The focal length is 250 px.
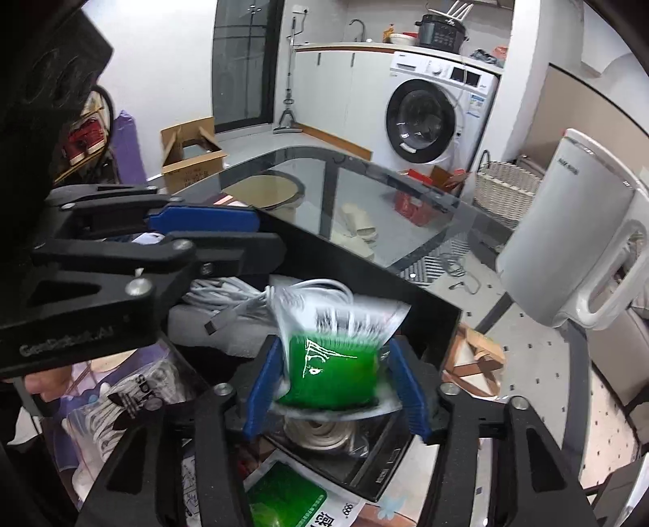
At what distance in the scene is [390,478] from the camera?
0.08 meters

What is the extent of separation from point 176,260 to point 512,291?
1.112 feet

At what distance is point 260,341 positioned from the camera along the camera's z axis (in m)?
0.15

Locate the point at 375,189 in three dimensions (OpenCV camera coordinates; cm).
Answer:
(8.4, -20.0, 51.8)

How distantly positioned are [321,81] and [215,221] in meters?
2.10

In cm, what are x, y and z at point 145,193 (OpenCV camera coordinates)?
(-10.6, -4.9, 10.1)

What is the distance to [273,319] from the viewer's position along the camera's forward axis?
0.16 metres

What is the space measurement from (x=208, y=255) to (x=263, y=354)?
47 millimetres

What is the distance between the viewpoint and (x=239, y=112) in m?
1.74

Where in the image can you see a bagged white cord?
[122, 410]

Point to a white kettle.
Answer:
(568,239)

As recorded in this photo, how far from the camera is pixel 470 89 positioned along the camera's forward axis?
30.49 inches

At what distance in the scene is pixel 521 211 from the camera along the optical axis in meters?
0.75

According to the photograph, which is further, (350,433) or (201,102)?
(201,102)

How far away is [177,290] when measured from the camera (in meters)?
0.07

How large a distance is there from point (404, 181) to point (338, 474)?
1.564 ft

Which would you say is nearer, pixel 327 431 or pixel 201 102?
pixel 327 431

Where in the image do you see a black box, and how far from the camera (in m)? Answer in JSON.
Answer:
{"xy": [365, 276], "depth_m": 0.166}

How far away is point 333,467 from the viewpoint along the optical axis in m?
0.13

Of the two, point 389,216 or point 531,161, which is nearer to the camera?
point 389,216
